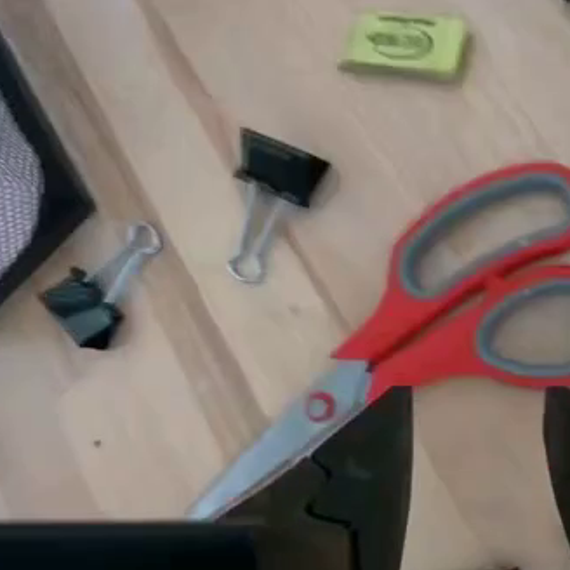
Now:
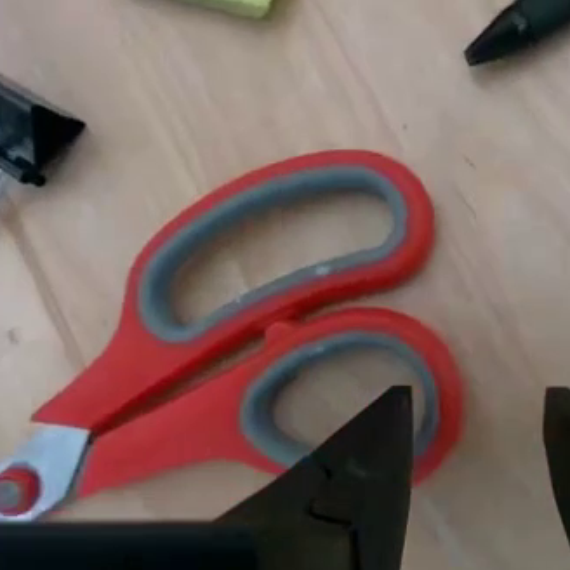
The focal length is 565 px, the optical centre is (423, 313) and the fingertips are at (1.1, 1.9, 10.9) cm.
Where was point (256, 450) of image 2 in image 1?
[488, 365]
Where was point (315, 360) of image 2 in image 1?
[524, 302]
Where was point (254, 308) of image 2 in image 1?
[477, 272]
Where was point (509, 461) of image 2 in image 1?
out of view
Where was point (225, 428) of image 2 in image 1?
[464, 353]
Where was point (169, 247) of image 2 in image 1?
[416, 237]
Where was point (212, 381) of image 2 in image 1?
[449, 323]
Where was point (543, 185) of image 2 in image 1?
out of view
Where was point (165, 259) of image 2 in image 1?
[414, 245]
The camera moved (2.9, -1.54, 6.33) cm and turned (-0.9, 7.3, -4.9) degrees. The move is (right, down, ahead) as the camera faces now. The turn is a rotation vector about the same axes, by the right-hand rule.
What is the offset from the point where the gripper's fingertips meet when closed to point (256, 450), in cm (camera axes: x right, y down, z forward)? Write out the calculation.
In image 1: (488, 365)
Lens distortion: small
Without the rotation = (488, 365) rotated by (0.9, -7.3, 4.9) degrees = (412, 358)
Shift in x = 412 - 256 = 156 px
Pixels from centre = 412 - 423 = -11 px
Depth = (focal length · move right - pixels from centre · move ahead) / shift = (565 · 2.9 - (-11) · 6.33) / 156 = (1638.5 - (-69.63)) / 156 = 1708.13 / 156 = 10.9 cm
Right of the camera = (x - centre x) · depth / focal length = (256 - 423) · 10.9 / 565 = -3.2 cm
Down from the camera = (y - centre y) · depth / focal length = (450 - 313) · 10.9 / 565 = 2.6 cm
From the fingertips = (right, down, depth) - fingertips = (-3.2, 2.6, 10.9) - (1.1, 1.9, 10.9) = (-4.3, 0.7, 0.0) cm
Is that point where the fingertips would close? maybe
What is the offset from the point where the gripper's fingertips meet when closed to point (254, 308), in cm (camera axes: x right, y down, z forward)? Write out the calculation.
In image 1: (477, 272)
Lens distortion: small
Without the rotation = (477, 272) rotated by (0.9, -7.3, 4.9) degrees = (409, 265)
Shift in x = 409 - 254 = 155 px
Pixels from centre = 409 - 423 = -14 px
Depth = (focal length · move right - pixels from centre · move ahead) / shift = (565 · 2.9 - (-14) · 6.33) / 155 = (1638.5 - (-88.62)) / 155 = 1727.12 / 155 = 11.1 cm
Right of the camera = (x - centre x) · depth / focal length = (254 - 423) · 11.1 / 565 = -3.3 cm
Down from the camera = (y - centre y) · depth / focal length = (308 - 313) · 11.1 / 565 = -0.1 cm
From the fingertips = (right, down, depth) - fingertips = (-3.3, -0.1, 11.1) - (1.1, 1.9, 10.9) = (-4.4, -2.0, 0.2) cm
Is that point where the fingertips would close? maybe
